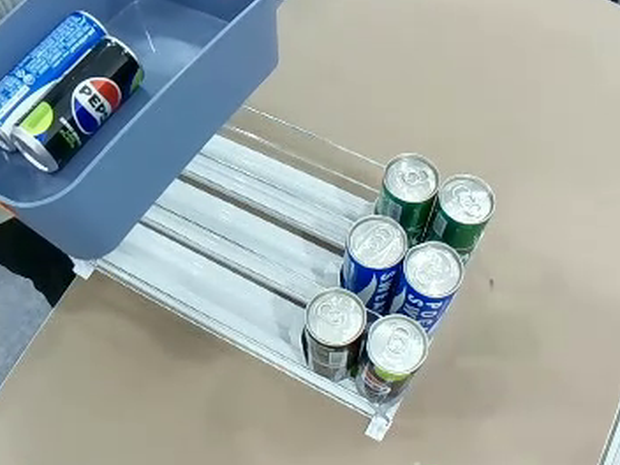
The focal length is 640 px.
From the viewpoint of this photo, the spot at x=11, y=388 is 60.9cm away.
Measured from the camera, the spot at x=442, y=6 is 88.0cm away.
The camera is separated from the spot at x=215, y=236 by 69.1cm.
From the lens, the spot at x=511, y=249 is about 69.5cm away.
